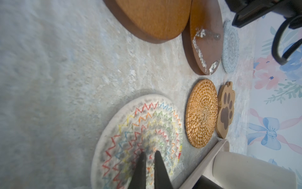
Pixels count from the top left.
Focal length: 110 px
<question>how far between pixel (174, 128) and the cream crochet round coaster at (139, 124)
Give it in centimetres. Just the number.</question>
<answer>5.1</answer>
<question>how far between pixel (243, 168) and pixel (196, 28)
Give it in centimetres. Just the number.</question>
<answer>23.7</answer>
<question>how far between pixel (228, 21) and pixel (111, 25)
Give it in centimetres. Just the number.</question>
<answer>25.0</answer>
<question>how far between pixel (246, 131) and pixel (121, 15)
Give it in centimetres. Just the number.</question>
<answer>64.8</answer>
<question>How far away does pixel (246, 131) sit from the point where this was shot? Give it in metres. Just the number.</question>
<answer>0.479</answer>
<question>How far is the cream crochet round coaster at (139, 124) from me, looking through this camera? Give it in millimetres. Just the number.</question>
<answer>91</answer>
